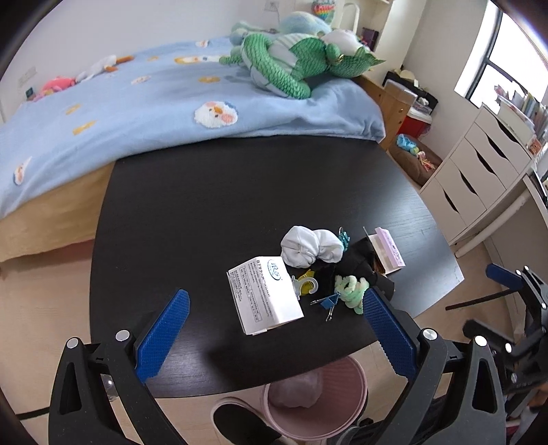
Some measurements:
Q1. Between the point at [369, 339] and the white printed paper packet located at [265, 296], which is further from where the shot was taken? Format: JSON
A1. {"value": "point at [369, 339]"}

Q2. Work out how far the white printed paper packet located at [265, 296] is from the point at [138, 223]. Give it in inches. Format: JSON
A2. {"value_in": 7.9}

Q3. depth from camera for the blue binder clip located at [329, 303]
Give it in inches. Format: JSON
A3. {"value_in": 8.3}

Q4. What's the camera's distance to the pale green twisted scrunchie located at [351, 289], in inches? Format: JSON
A4. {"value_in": 8.3}

Q5. Distance of the point at [141, 105] from the lens, in inches? Format: JSON
A5. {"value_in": 13.9}

Q6. Assess if the balled white cloth located at [310, 246] is at a larger distance from the camera than the point at [433, 133]. Format: JSON
A6. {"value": false}

Q7. Has the point at [178, 89] got more than 9 inches of space between it and the camera? Format: JSON
A7. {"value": true}

